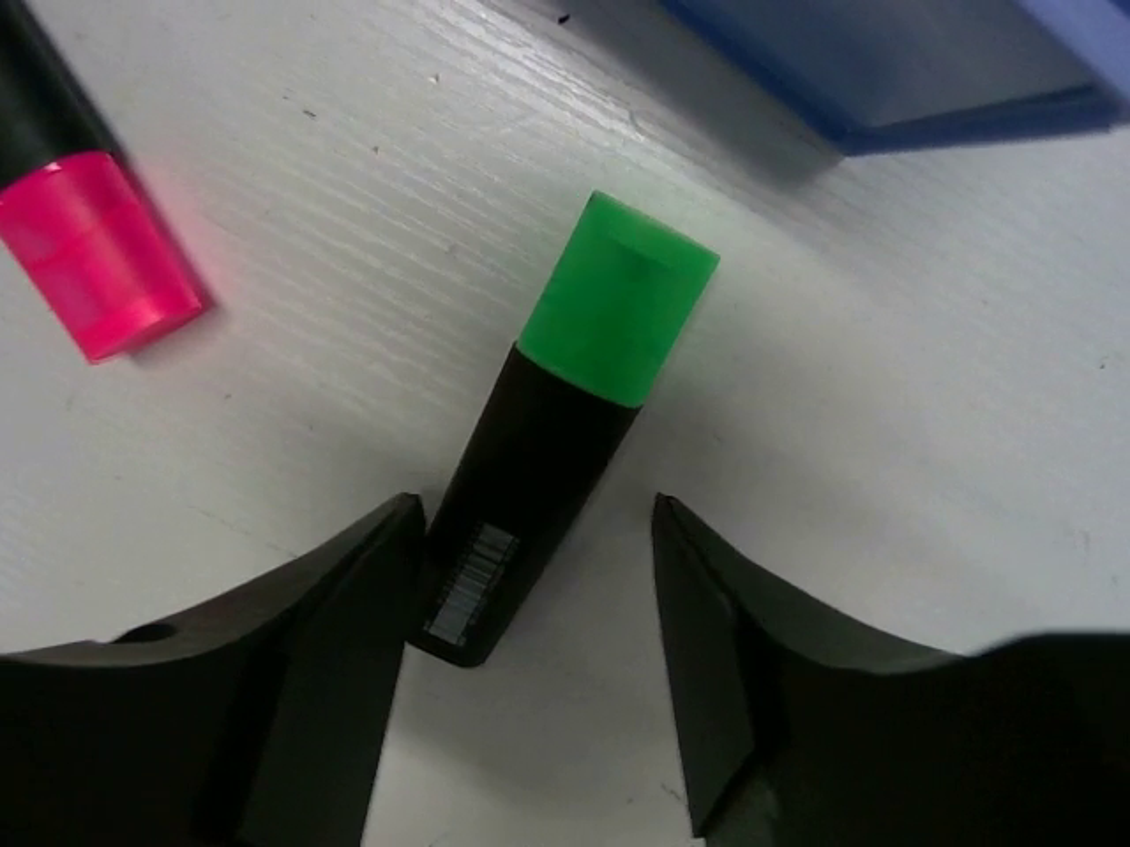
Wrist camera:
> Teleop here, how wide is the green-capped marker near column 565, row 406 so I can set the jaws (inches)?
1.1 inches
